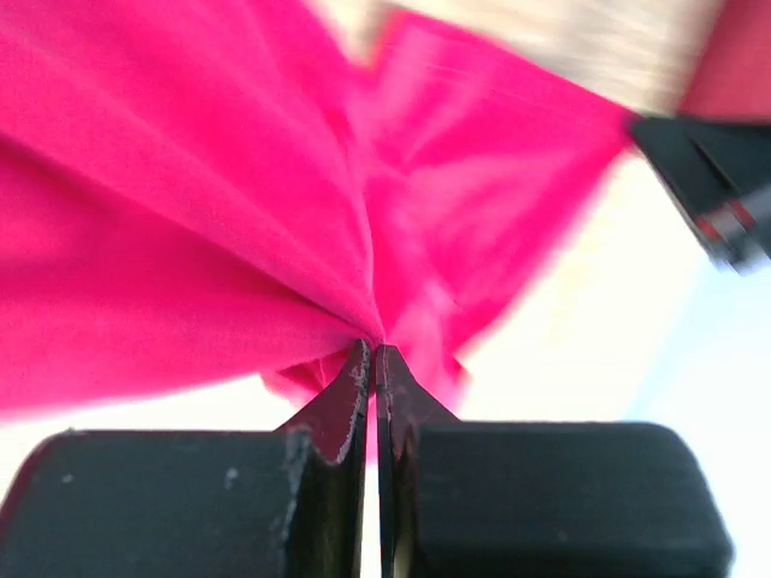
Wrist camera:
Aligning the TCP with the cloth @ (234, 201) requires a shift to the left.
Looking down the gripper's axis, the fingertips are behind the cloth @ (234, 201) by 0.084m.
